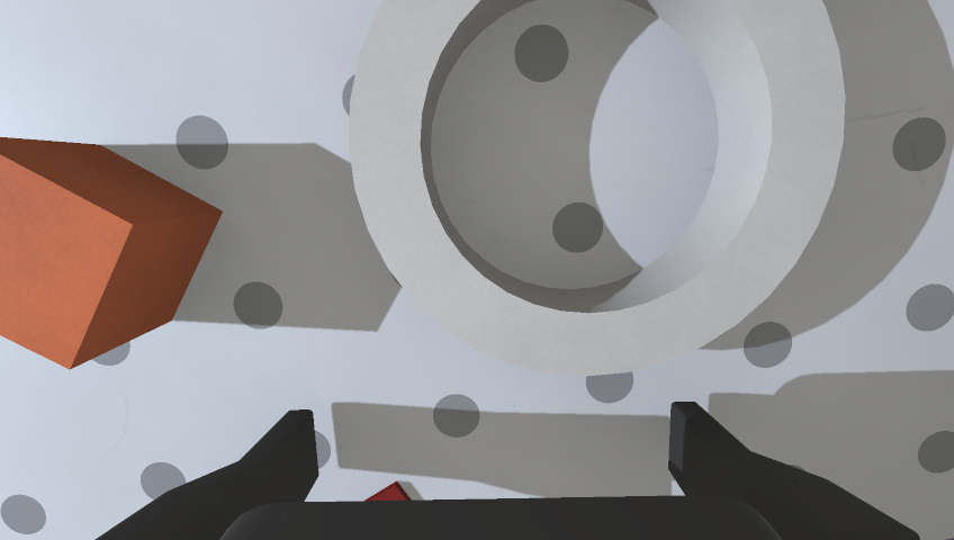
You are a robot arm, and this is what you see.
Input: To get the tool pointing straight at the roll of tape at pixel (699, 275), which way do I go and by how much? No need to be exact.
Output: Right by 2 inches; up by 2 inches
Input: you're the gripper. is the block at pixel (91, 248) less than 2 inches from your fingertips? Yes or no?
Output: No
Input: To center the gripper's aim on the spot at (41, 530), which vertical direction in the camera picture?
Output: Down
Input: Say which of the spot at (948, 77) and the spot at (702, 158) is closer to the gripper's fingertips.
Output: The spot at (702, 158)
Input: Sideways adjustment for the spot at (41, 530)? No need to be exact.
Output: Left by 5 inches
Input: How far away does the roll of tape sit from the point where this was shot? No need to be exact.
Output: ~4 inches
